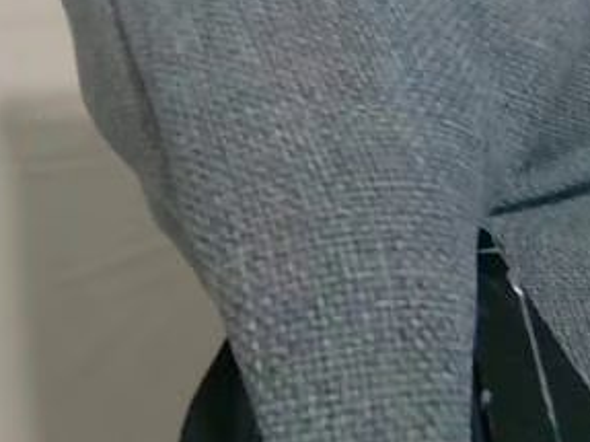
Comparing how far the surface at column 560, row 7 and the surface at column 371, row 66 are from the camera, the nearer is the surface at column 371, row 66.
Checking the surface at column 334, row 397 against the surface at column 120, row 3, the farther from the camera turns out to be the surface at column 120, row 3.
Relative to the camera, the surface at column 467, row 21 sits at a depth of 10 cm.
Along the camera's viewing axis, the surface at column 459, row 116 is 9 cm out.
